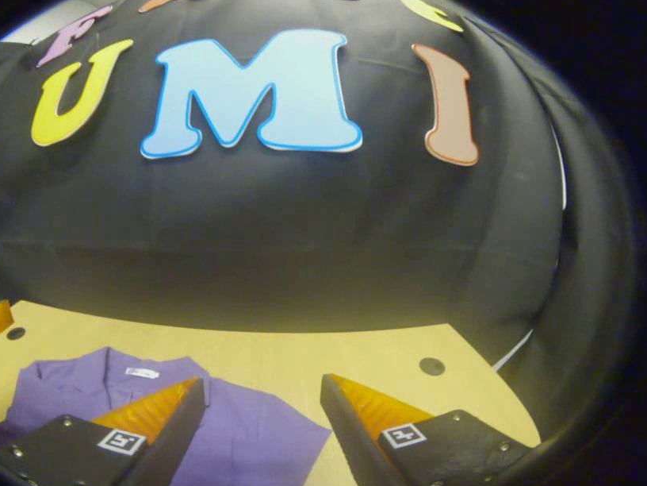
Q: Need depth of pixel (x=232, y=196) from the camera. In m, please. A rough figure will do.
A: about 0.37 meters
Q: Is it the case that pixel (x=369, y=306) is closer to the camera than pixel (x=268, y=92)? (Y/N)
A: N
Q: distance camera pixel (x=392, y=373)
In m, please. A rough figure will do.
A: about 0.37 meters
